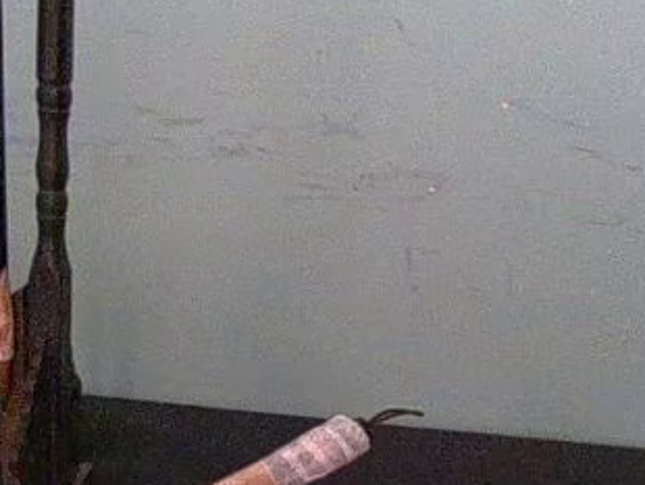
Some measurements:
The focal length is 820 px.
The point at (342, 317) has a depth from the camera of 51.4cm.
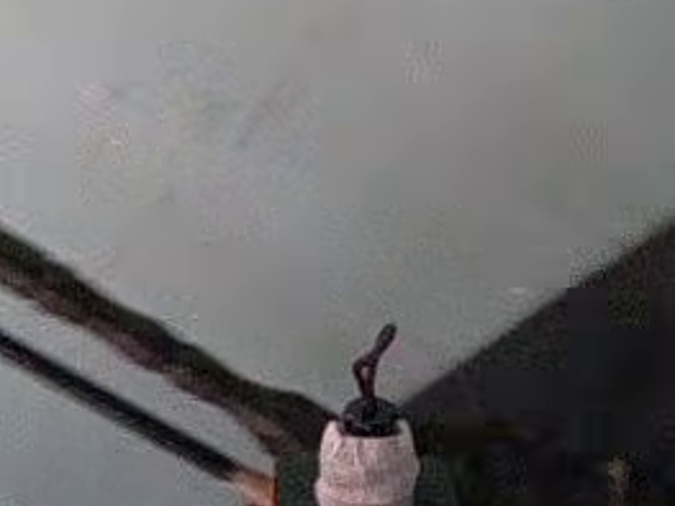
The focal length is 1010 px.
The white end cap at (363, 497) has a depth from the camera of 14.3cm.
